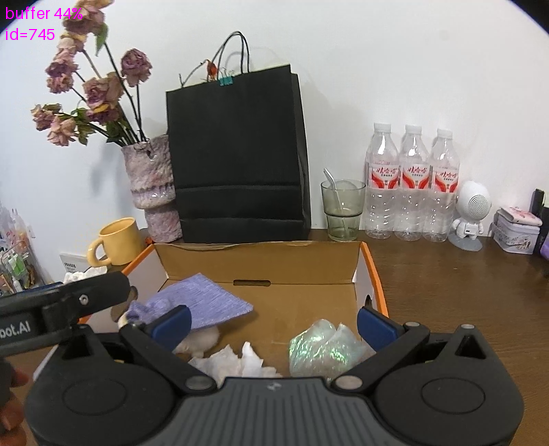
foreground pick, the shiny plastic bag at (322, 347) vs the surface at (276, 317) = the shiny plastic bag at (322, 347)
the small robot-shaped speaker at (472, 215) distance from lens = 0.386 metres
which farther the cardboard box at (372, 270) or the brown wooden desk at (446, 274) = the brown wooden desk
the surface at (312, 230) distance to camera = 0.545 metres
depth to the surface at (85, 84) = 0.291 metres
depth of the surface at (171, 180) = 0.499 metres
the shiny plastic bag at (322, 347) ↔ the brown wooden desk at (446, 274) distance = 0.289 metres
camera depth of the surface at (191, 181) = 0.456 metres
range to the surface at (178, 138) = 0.422 metres
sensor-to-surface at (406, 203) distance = 0.433 metres
